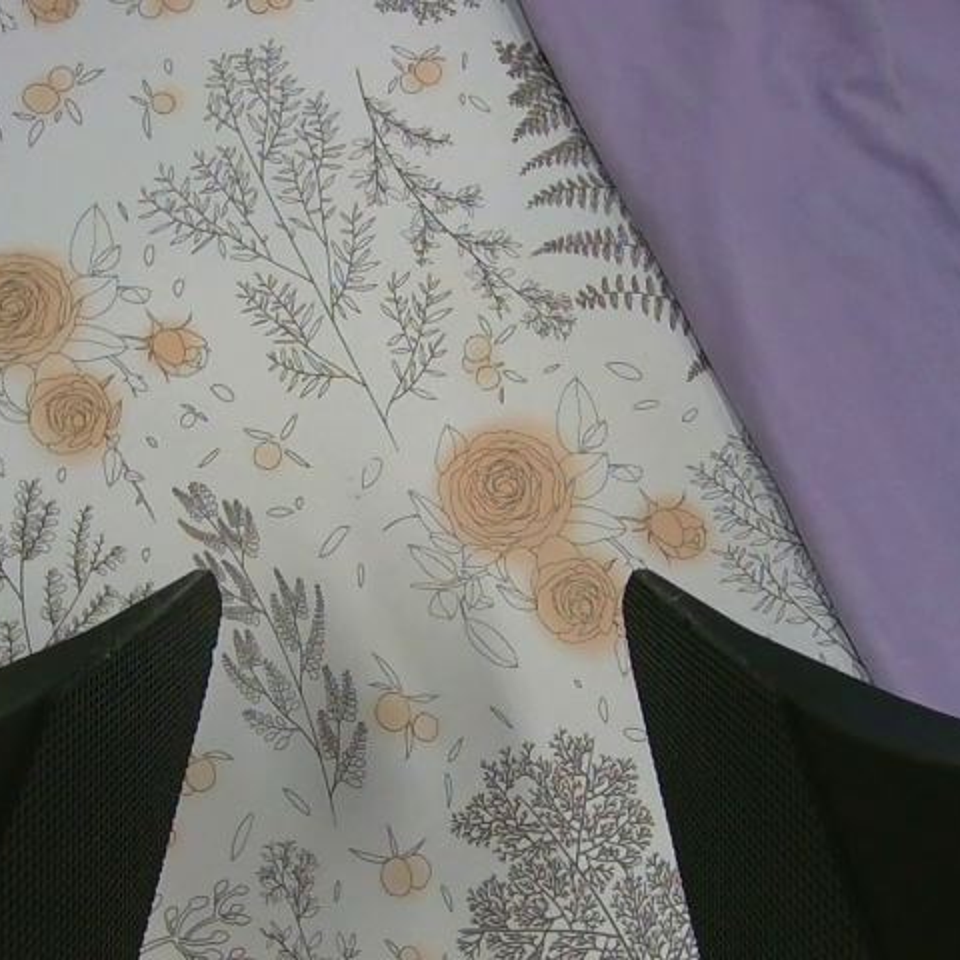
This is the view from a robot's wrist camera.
- fingertips to the bare floral cloth at column 171, row 289 along approach axis: 13.6 centimeters
- sideways move to the bare floral cloth at column 171, row 289: Left by 8.4 centimeters
